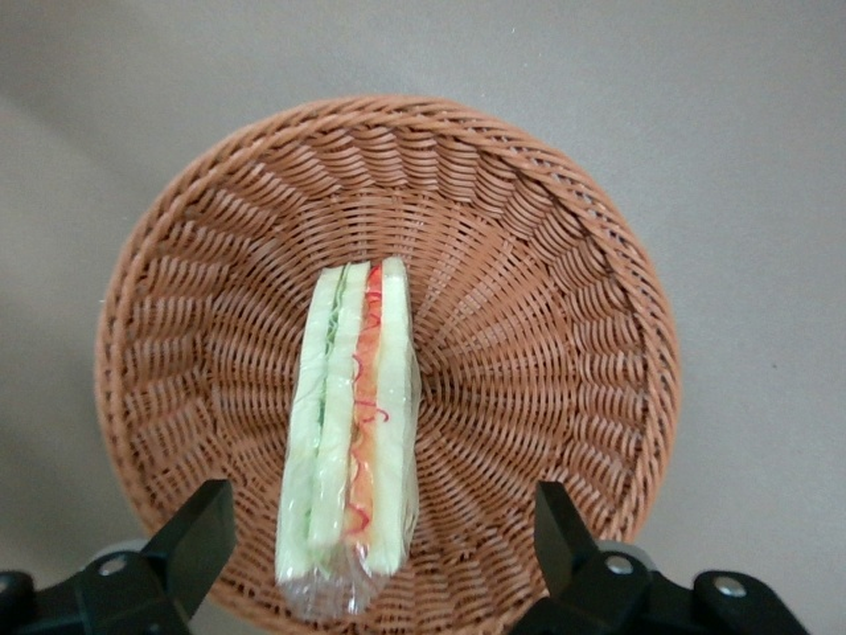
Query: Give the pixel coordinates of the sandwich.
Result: x=354, y=437
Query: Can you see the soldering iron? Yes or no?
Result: no
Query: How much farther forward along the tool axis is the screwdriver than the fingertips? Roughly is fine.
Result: I don't see the screwdriver anywhere in the frame.
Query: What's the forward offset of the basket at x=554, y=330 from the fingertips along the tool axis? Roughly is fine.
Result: approx. 13 cm
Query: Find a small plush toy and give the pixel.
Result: I don't see the small plush toy anywhere in the frame.
